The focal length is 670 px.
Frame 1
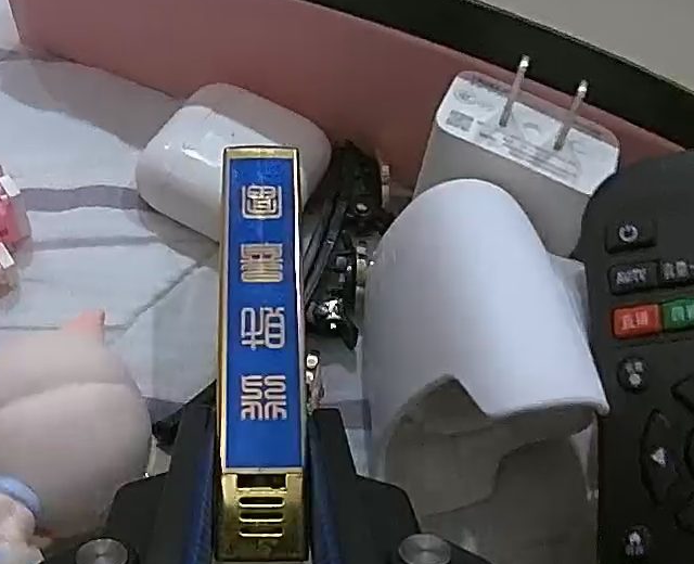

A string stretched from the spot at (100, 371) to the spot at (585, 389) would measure 81 mm.
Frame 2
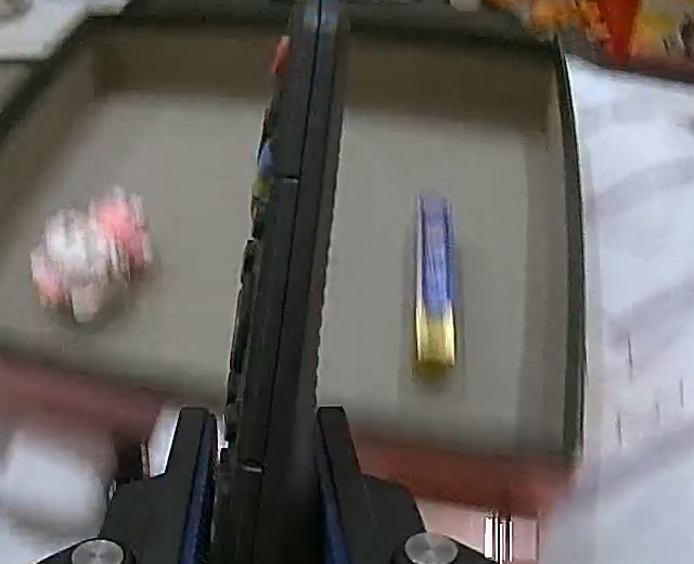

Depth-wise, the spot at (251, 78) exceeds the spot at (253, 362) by 285 mm.
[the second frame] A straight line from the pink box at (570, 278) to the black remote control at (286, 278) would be 171 mm long.
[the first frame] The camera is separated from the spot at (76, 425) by 104 mm.
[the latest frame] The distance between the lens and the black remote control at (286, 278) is 95 mm.
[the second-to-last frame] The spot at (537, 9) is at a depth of 238 mm.
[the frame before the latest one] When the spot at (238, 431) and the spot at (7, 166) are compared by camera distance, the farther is the spot at (7, 166).
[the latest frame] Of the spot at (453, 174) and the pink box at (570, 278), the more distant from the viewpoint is the spot at (453, 174).
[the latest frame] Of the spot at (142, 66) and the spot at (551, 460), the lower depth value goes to the spot at (551, 460).
